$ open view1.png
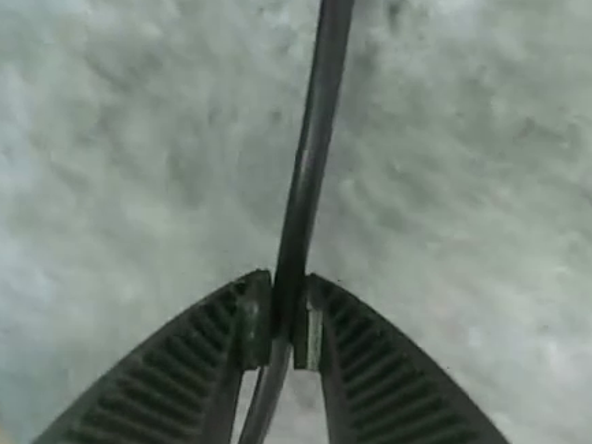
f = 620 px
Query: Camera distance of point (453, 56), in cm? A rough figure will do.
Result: 13 cm.
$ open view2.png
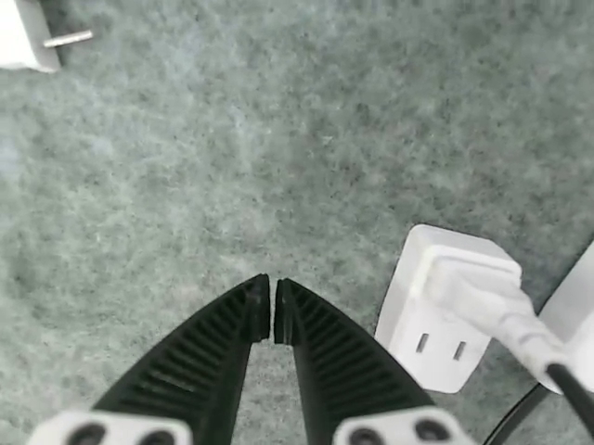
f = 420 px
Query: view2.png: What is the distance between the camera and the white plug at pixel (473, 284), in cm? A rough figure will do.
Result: 11 cm.
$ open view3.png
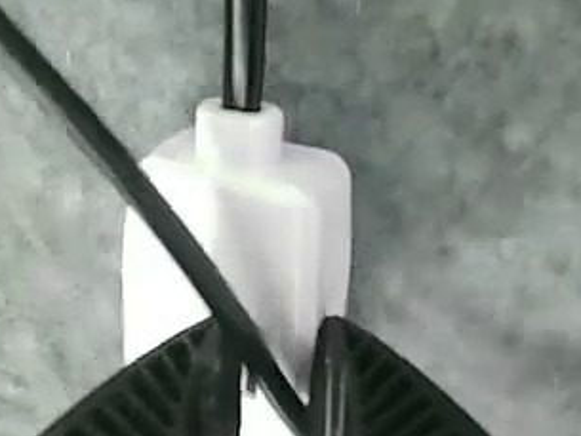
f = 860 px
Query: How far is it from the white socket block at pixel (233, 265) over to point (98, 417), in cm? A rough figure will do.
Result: 3 cm.
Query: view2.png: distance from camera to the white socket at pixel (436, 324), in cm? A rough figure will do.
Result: 13 cm.
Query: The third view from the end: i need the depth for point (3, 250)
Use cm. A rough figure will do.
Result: 16 cm.
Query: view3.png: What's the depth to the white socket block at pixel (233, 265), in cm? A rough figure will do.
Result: 12 cm.
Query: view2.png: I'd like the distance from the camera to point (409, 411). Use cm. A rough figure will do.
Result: 8 cm.
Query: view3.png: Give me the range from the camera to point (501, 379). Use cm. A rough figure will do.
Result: 15 cm.
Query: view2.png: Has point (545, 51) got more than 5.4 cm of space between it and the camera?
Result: Yep.
